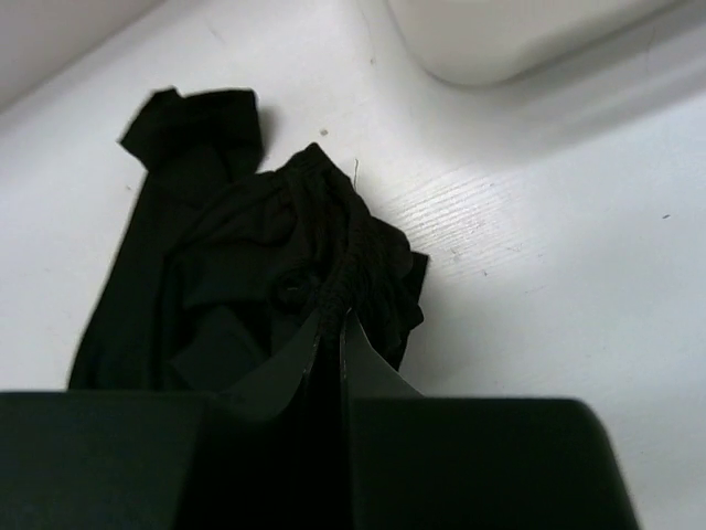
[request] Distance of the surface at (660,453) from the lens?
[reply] 28 cm
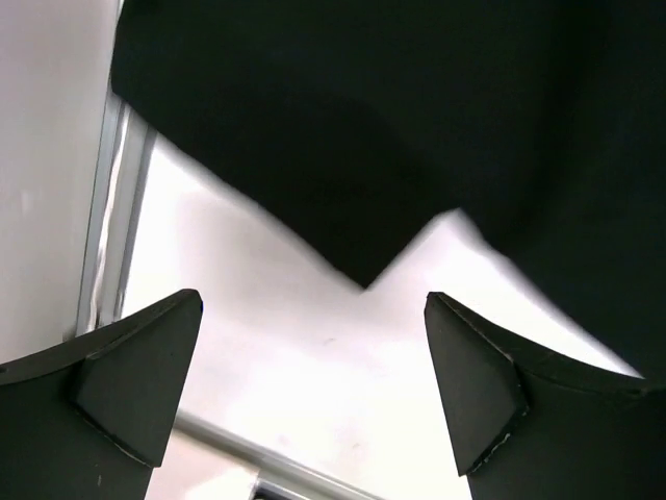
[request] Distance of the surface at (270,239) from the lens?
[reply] 27 cm
